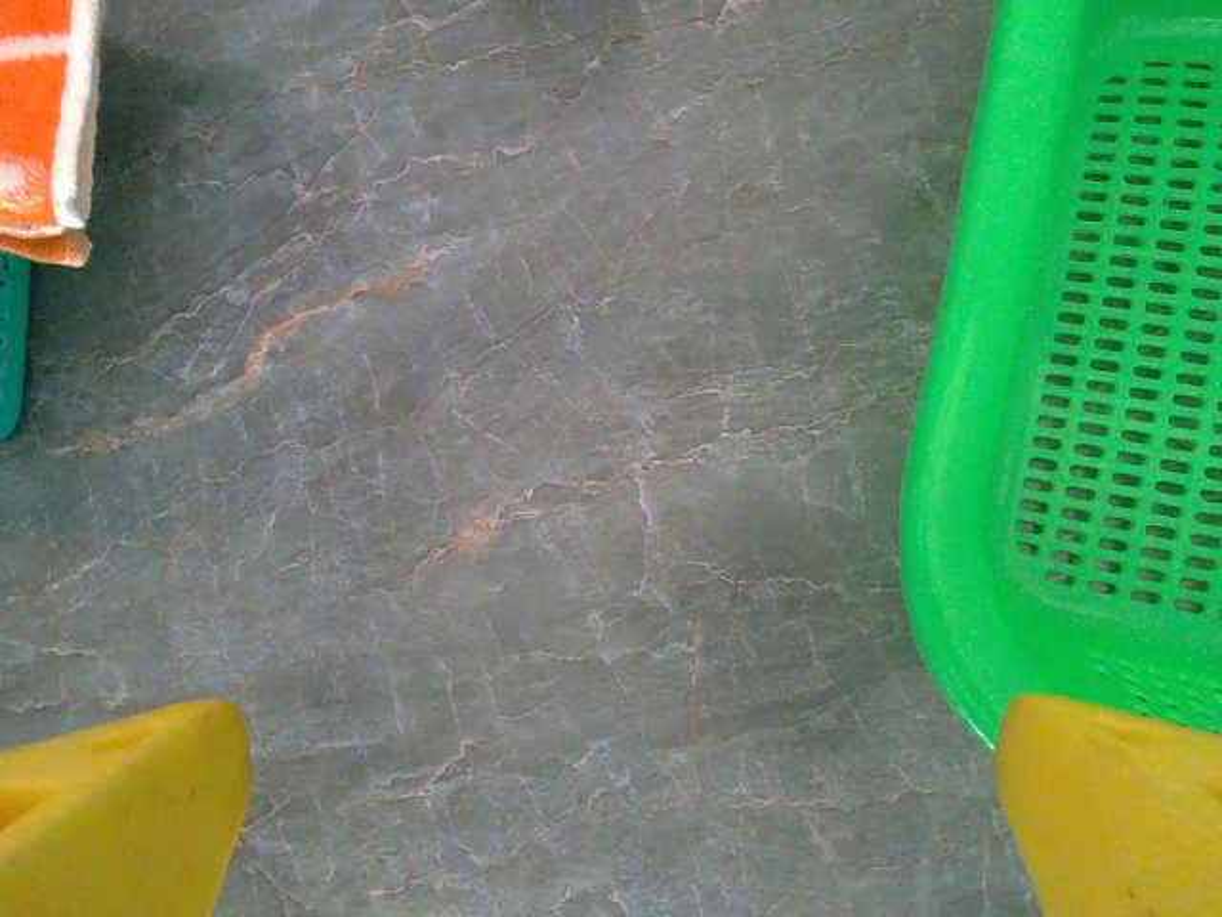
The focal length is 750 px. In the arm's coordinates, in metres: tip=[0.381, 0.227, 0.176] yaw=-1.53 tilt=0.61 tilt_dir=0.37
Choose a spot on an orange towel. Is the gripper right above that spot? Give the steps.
Orange towel: at (44, 113)
Going straight down, the gripper lands at: (723, 615)
Error right in the picture ~ -0.185 m
Error up in the picture ~ 0.148 m
Picture right, in the arm's axes = (cos(yaw), sin(yaw)) = (cos(-1.53), sin(-1.53)) = (0.041, -0.999)
Picture up, in the arm's axes = (-sin(yaw), cos(yaw)) = (0.999, 0.041)
Move = error right * picture right + error up * picture up = -0.185 * (0.041, -0.999) + 0.148 * (0.999, 0.041) = (0.140, 0.191) m
Target = tip + move = (0.381, 0.227) + (0.140, 0.191) = (0.521, 0.418) m
Distance to move = sqrt(0.140**2 + 0.191**2) = 0.237 m
Lined up (within 0.02 m)? 0.237 >= 0.02, so no
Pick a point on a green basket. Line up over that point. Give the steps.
Green basket: at (955, 478)
Going straight down, the gripper lands at: (723, 615)
Error right in the picture ~ 0.054 m
Error up in the picture ~ 0.037 m
Picture right, in the arm's axes = (cos(yaw), sin(yaw)) = (cos(-1.53), sin(-1.53)) = (0.041, -0.999)
Picture up, in the arm's axes = (-sin(yaw), cos(yaw)) = (0.999, 0.041)
Move = error right * picture right + error up * picture up = 0.054 * (0.041, -0.999) + 0.037 * (0.999, 0.041) = (0.039, -0.052) m
Target = tip + move = (0.381, 0.227) + (0.039, -0.052) = (0.420, 0.175) m
Distance to move = sqrt(0.039**2 + (-0.052)**2) = 0.065 m
Lined up already (within 0.02 m)? 0.065 >= 0.02, so no
